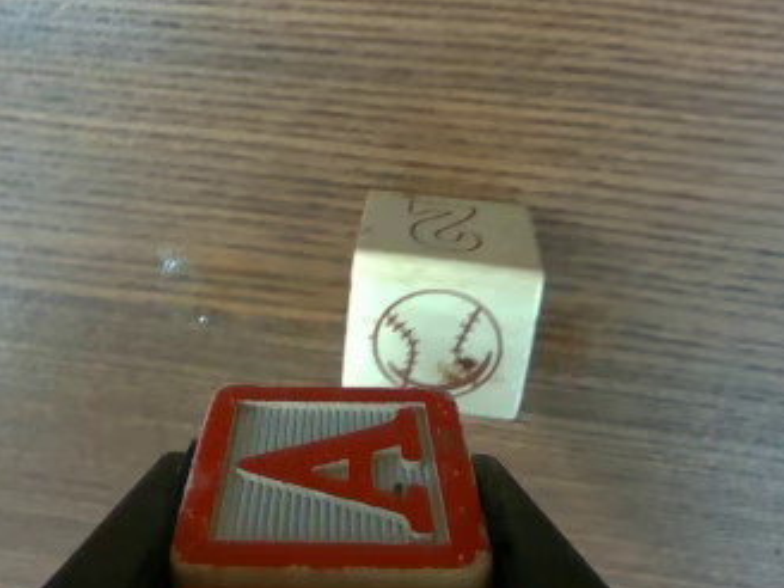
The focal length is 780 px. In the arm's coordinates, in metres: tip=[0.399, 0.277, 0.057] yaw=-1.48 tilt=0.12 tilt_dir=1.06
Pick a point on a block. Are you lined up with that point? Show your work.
Block: pixel (445, 302)
Going straight down, the gripper lands at: (355, 350)
Offset right in the image ≈ 0.014 m
Offset up in the image ≈ 0.009 m
Image right, in the arm's axes = (cos(yaw), sin(yaw)) = (cos(-1.48), sin(-1.48)) = (0.091, -0.996)
Image up, in the arm's axes = (-sin(yaw), cos(yaw)) = (0.996, 0.091)
Move = offset right × image right + offset up × image up = 0.014 × (0.091, -0.996) + 0.009 × (0.996, 0.091) = (0.010, -0.013) m
Goal = tip + move = (0.399, 0.277) + (0.010, -0.013) = (0.409, 0.264) m
Distance to move = √(0.010² + (-0.013)²) = 0.016 m
Lined up (within 0.02 m)? 0.016 < 0.02, so yes
